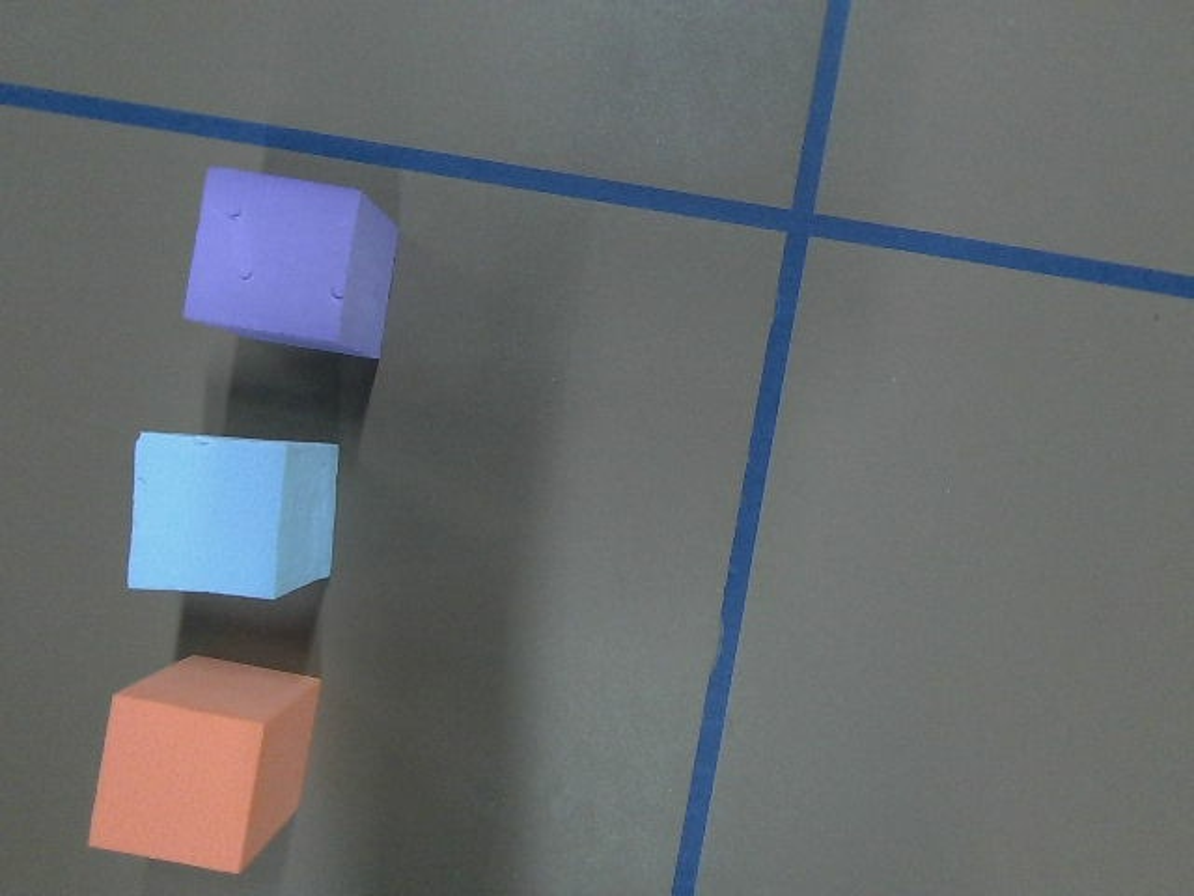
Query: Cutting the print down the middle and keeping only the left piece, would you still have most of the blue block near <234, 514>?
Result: yes
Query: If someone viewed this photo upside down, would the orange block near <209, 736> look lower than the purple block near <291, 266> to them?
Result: no
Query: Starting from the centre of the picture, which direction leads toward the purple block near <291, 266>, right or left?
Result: left
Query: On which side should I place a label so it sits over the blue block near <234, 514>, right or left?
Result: left
